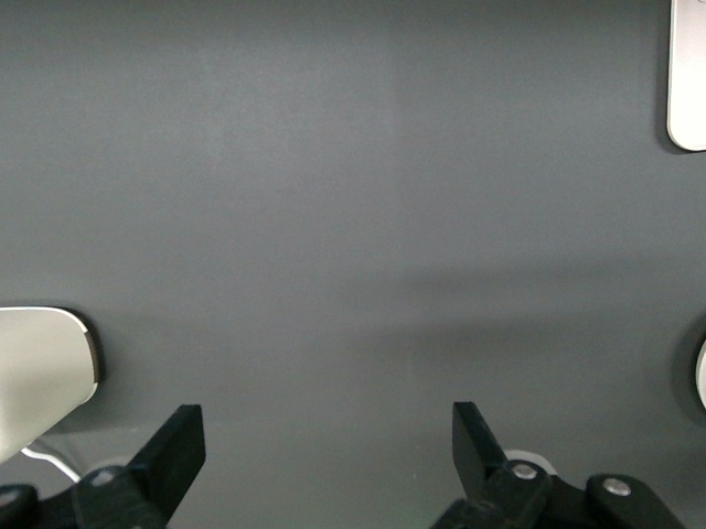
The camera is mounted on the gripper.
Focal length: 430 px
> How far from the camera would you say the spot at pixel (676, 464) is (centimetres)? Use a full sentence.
The spot at pixel (676, 464) appears at a camera distance of 58.0 cm.
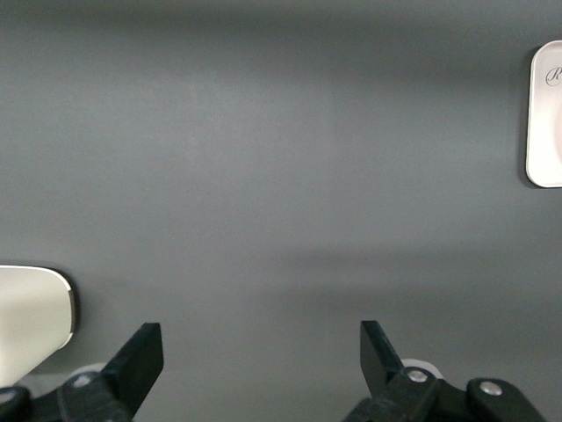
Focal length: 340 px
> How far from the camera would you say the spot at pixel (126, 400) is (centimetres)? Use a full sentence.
The spot at pixel (126, 400) appears at a camera distance of 11.8 cm.
